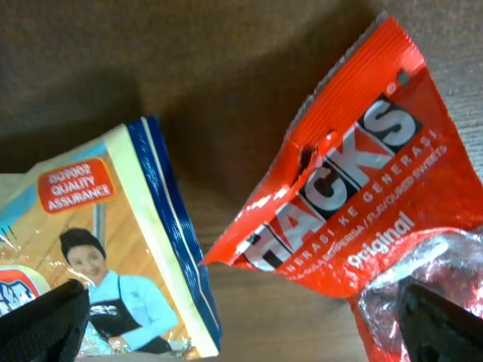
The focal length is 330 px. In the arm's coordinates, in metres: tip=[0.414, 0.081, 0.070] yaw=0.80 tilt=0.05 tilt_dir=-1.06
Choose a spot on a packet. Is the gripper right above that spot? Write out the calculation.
Packet: pixel (83, 220)
Where the gripper would land: (244, 217)
Offset right in the image ≈ -0.066 m
Offset up in the image ≈ -0.003 m
Image right, in the arm's axes = (cos(yaw), sin(yaw)) = (cos(0.80), sin(0.80)) = (0.697, 0.717)
Image up, in the arm's axes = (-sin(yaw), cos(yaw)) = (-0.717, 0.697)
Move = offset right × image right + offset up × image up = -0.066 × (0.697, 0.717) + (-0.003) × (-0.717, 0.697) = (-0.044, -0.049) m
Target = tip + move = (0.414, 0.081) + (-0.044, -0.049) = (0.370, 0.032) m
Distance to move = √((-0.044)² + (-0.049)²) = 0.066 m
Lined up (within 0.02 m)? 0.066 ≥ 0.02, so no
